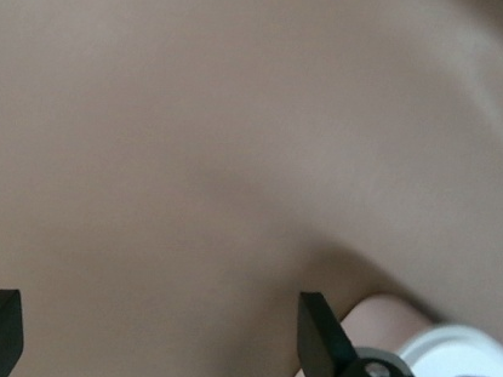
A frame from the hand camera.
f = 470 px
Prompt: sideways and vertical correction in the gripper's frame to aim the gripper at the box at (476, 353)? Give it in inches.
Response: Move 11 in to the right and 6 in down.

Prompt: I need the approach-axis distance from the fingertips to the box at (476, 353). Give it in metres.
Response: Looks like 0.26 m.

